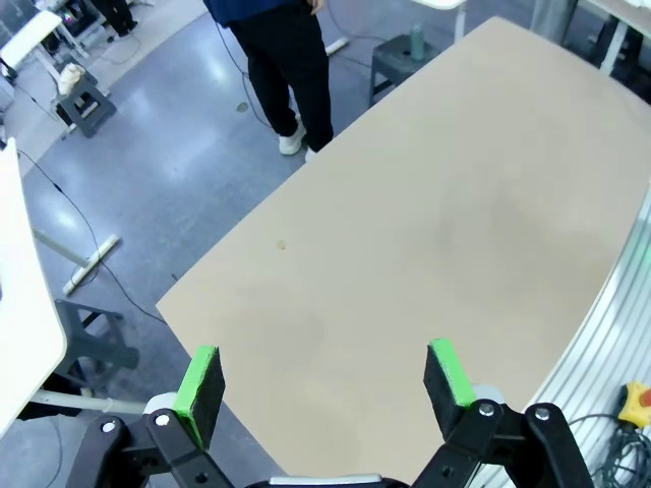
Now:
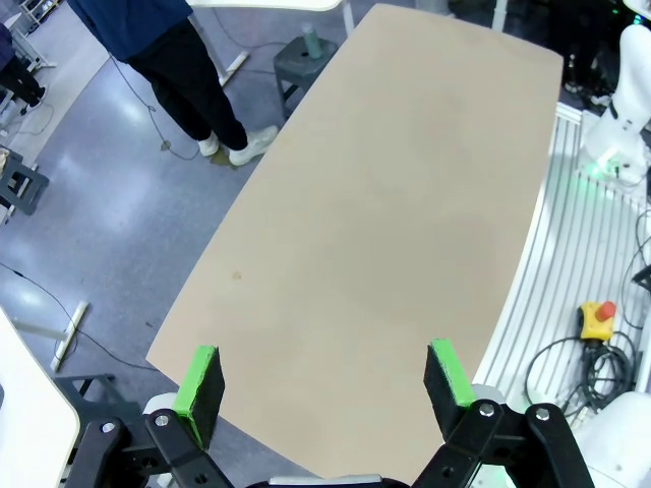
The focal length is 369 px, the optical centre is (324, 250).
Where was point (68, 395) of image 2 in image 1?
[68, 321]
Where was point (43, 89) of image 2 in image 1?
[135, 23]
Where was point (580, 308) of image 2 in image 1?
[625, 386]
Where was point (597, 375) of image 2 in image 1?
[620, 462]
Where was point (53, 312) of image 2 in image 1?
[82, 237]
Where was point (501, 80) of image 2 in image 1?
[606, 126]
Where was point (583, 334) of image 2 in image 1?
[621, 415]
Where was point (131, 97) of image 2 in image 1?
[220, 52]
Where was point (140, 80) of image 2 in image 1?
[234, 39]
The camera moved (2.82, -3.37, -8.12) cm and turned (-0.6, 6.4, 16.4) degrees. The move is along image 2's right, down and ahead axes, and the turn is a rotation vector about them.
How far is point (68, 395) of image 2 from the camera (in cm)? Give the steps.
Match in image 1: (68, 321)
Lens distortion: too large to triangulate
Estimated depth ≈ 122.7 cm
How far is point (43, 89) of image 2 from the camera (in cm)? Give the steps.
Match in image 1: (135, 23)
Lens distortion: too large to triangulate
Estimated depth ≈ 292.2 cm
